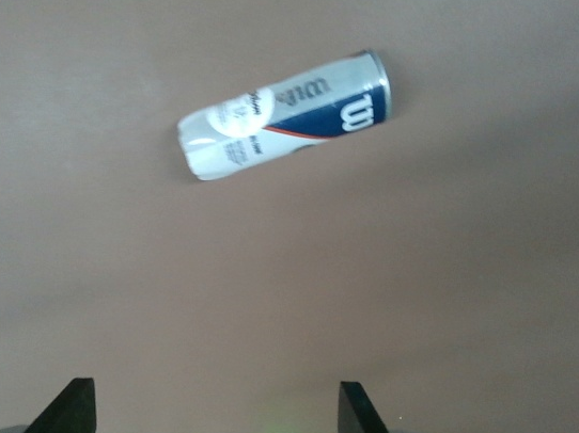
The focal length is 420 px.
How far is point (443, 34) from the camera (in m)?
0.44
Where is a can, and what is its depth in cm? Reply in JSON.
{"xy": [327, 102], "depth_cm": 40.3}
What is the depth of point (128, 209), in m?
0.52
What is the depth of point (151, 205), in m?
0.52
